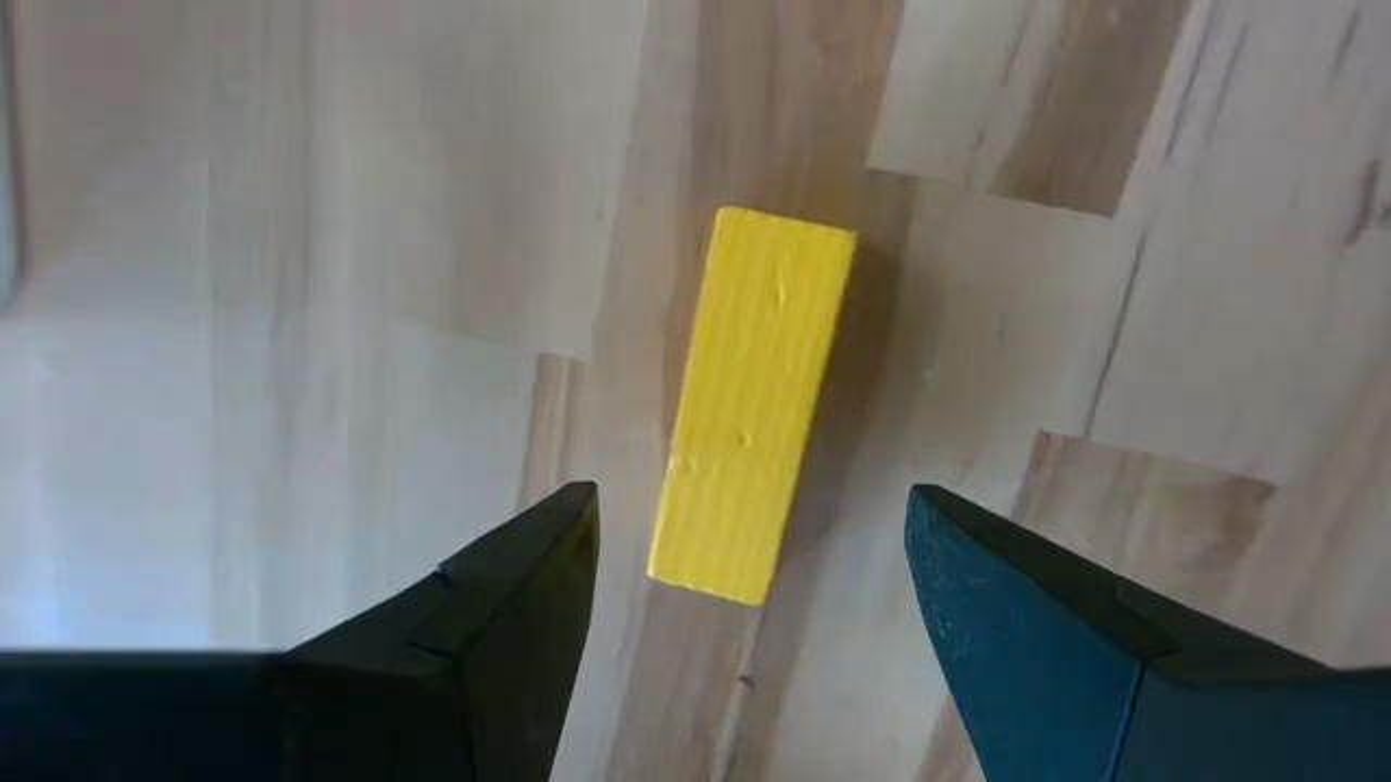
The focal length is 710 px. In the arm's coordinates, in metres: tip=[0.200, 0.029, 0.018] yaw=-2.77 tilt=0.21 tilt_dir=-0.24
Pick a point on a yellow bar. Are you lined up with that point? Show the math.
Yellow bar: at (755, 402)
Going straight down, the gripper lands at: (774, 479)
Gap right in the image: about -0.004 m
Gap up in the image: about 0.014 m
Image right, in the arm's axes = (cos(yaw), sin(yaw)) = (cos(-2.77), sin(-2.77)) = (-0.932, -0.363)
Image up, in the arm's axes = (-sin(yaw), cos(yaw)) = (0.363, -0.932)
Move = gap right * image right + gap up * image up = -0.004 * (-0.932, -0.363) + 0.014 * (0.363, -0.932) = (0.009, -0.012) m
Target = tip + move = (0.200, 0.029) + (0.009, -0.012) = (0.209, 0.017) m
Distance to move = sqrt(0.009^2 + (-0.012)^2) = 0.015 m
Lined up (within 0.02 m)? 0.015 < 0.02, so yes
